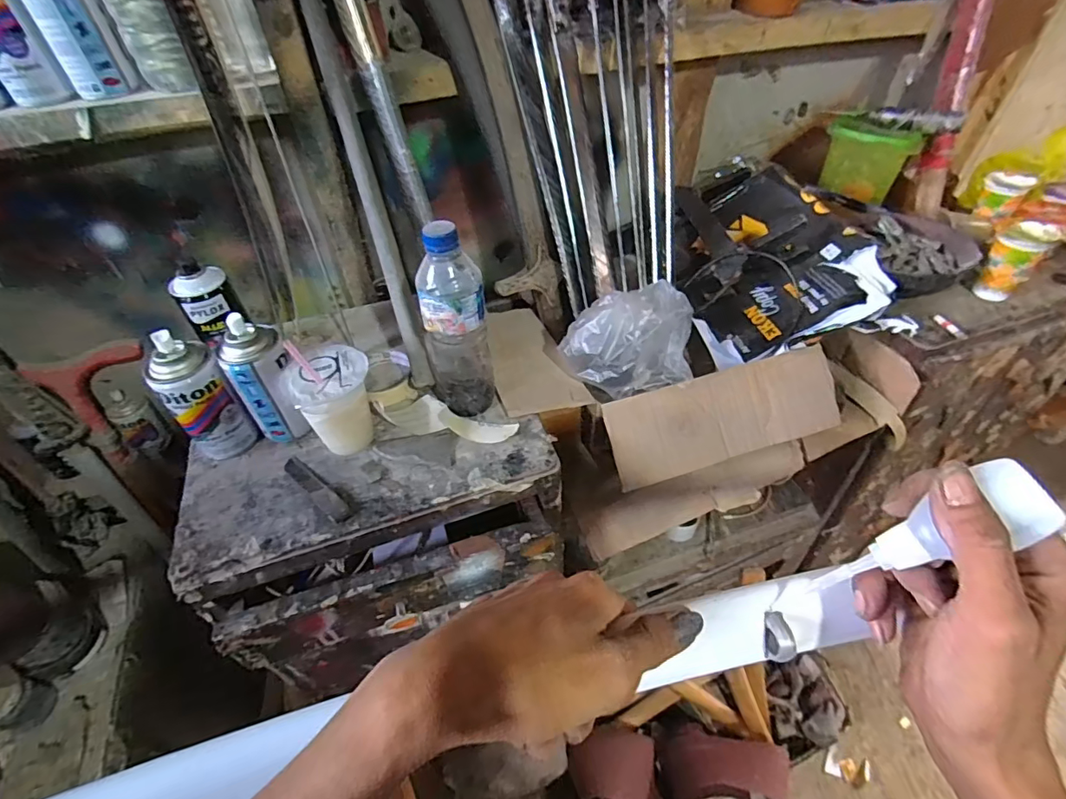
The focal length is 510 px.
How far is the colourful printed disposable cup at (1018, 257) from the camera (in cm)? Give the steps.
Edge pixels: (977, 297), (1051, 224)
Real size ≈ 14.0 cm
Apparent size = √((1051 - 977)² + (297 - 224)²) = 104 px
Distance = focal length · real size / apparent size = 510 · 14.0 / 104 = 68.7 cm
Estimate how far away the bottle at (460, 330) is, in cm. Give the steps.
Edge pixels: (441, 220), (465, 416)
Real size ≈ 21.1 cm
Apparent size = √((465 - 441)² + (416 - 220)²) = 197 px
Distance = focal length · real size / apparent size = 510 · 21.1 / 197 = 54.6 cm
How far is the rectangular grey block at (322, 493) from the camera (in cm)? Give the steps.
Edge pixels: (285, 462), (348, 519)
Real size ≈ 9.0 cm
Apparent size = √((348 - 285)² + (519 - 462)²) = 85 px
Distance = focal length · real size / apparent size = 510 · 9.0 / 85 = 54.0 cm
